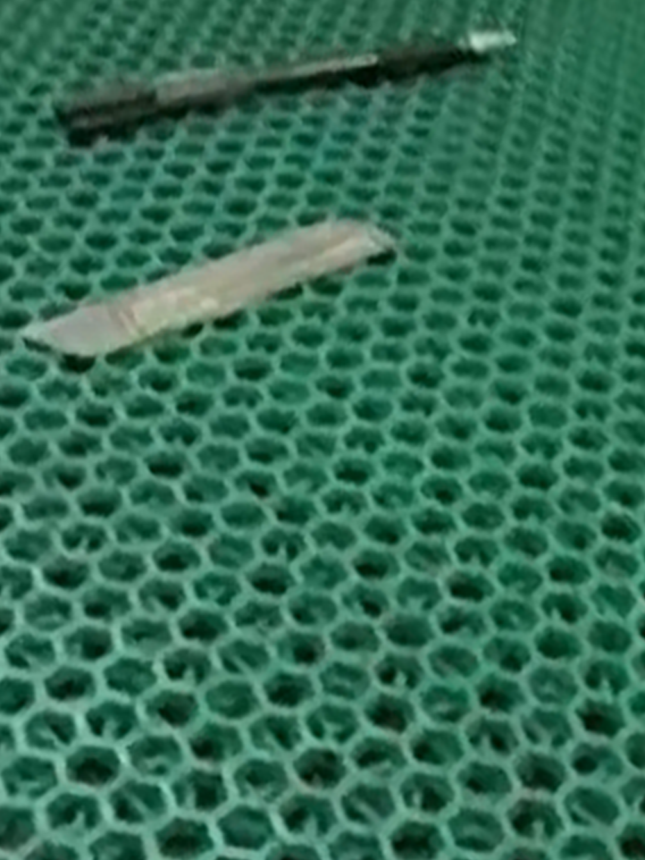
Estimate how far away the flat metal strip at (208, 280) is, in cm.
43.4
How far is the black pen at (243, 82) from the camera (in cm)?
51.3
